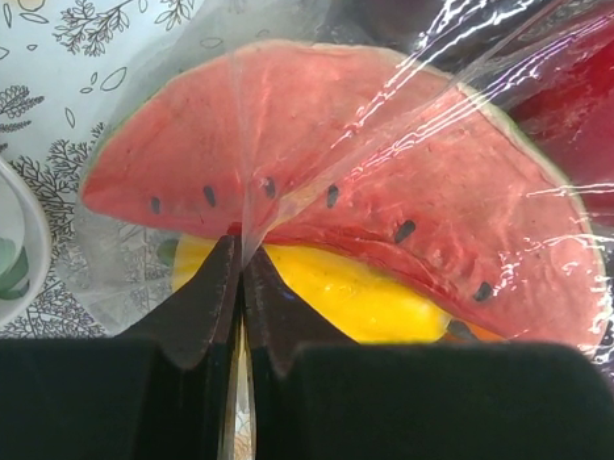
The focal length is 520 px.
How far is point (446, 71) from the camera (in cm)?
13.7
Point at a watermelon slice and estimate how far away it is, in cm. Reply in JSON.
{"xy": [456, 209], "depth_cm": 13.4}
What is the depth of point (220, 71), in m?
0.150
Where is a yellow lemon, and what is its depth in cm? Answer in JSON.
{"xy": [359, 300], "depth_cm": 14.7}
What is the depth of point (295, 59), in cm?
14.5
